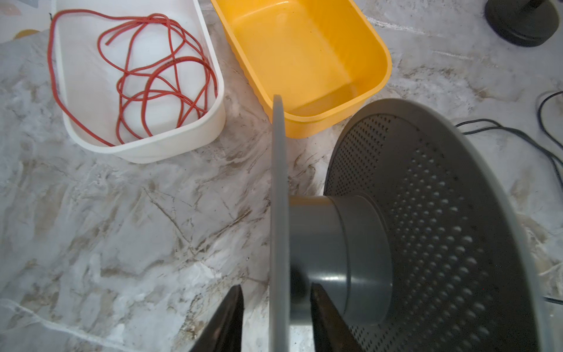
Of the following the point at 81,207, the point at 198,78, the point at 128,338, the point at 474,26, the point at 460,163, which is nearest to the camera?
the point at 460,163

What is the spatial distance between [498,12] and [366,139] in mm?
444

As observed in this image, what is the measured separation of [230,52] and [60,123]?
0.818 ft

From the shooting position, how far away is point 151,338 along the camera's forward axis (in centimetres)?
21.3

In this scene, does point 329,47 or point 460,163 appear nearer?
point 460,163

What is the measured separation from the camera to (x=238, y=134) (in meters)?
0.27

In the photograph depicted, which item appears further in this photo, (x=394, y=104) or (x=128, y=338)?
(x=128, y=338)

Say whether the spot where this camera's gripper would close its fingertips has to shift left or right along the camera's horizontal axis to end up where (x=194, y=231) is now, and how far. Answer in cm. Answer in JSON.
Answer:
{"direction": "left", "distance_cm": 10.0}

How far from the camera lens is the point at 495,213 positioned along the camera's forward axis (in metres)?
0.07

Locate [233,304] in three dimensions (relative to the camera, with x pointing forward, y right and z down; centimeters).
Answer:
(8.2, -1.8, 4.6)

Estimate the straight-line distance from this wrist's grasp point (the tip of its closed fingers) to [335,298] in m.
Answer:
0.03

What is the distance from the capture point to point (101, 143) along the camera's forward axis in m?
0.21

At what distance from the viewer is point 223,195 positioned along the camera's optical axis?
25.2 centimetres

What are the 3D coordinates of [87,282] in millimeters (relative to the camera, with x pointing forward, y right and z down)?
(223, -215, 102)

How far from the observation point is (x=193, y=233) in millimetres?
240

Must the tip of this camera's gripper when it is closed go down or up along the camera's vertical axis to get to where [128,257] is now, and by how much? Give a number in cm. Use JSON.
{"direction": "down", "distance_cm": 2.8}

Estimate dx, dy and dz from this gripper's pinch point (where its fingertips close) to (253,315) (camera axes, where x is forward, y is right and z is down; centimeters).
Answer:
(12.8, -2.7, 8.5)

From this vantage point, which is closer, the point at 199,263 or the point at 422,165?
the point at 422,165

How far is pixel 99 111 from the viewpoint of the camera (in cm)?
24.7

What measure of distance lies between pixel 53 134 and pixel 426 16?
596 millimetres

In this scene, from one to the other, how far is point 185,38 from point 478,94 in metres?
0.46

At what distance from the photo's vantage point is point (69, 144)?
0.854ft

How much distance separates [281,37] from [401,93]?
0.20m

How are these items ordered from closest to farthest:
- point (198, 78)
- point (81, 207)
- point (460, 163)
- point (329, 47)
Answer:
point (460, 163) < point (81, 207) < point (198, 78) < point (329, 47)

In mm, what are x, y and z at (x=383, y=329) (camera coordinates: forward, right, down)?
(111, 59, 75)

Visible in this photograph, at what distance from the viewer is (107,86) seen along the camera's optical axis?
0.883 feet

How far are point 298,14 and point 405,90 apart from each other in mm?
204
